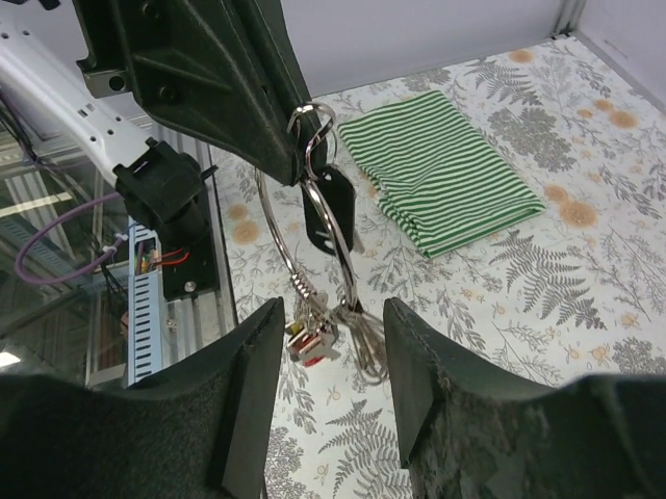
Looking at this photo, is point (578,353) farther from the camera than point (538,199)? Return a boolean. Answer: False
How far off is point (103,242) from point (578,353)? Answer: 24.7 in
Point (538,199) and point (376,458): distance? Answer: 15.2 in
